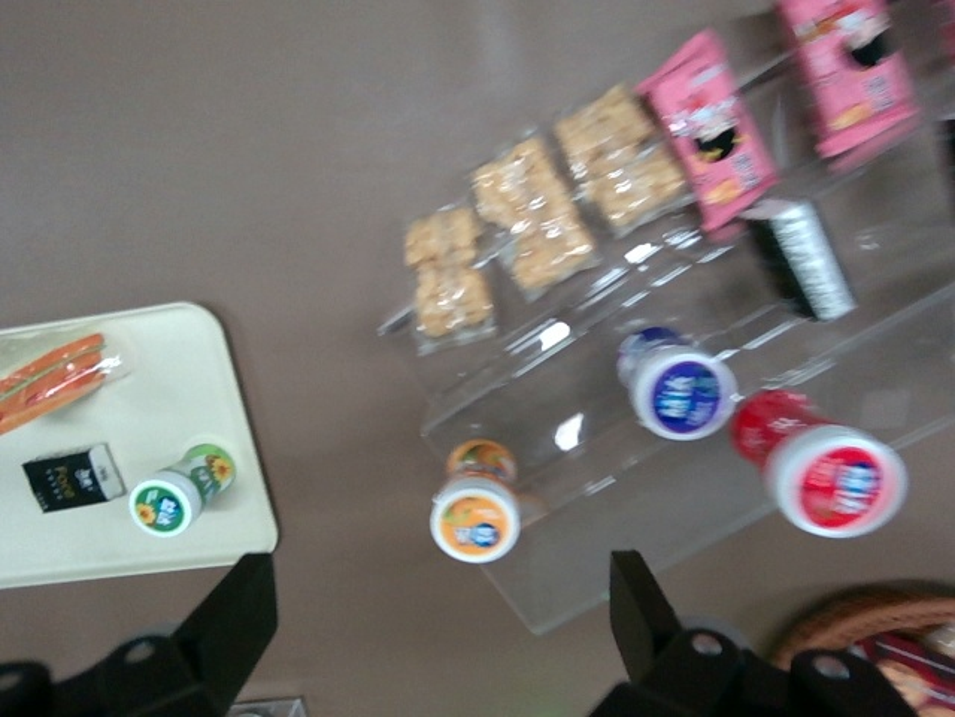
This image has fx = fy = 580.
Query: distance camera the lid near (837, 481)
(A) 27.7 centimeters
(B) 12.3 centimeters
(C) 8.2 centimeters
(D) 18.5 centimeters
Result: (A)
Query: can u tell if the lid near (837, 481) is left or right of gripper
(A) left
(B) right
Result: (B)
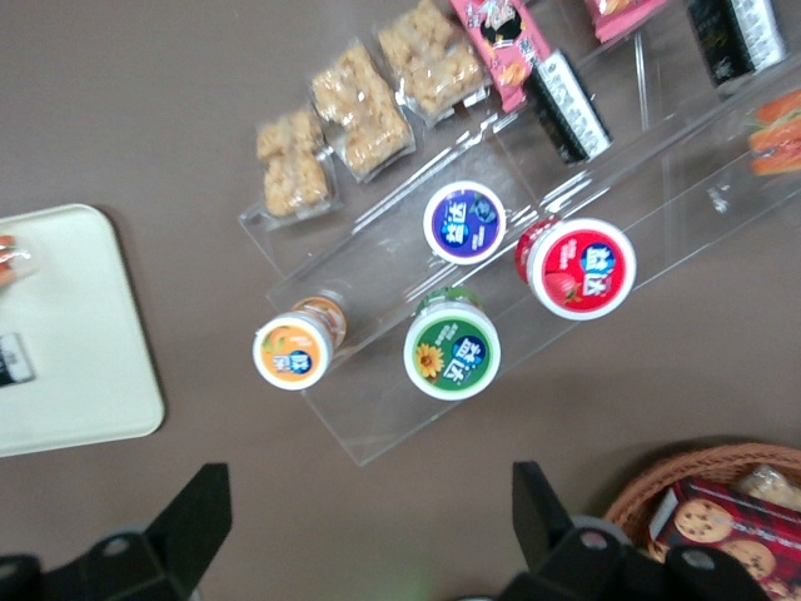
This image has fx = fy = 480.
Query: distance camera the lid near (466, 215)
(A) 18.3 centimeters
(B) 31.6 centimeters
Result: (B)
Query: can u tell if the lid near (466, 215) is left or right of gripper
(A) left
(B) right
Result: (B)
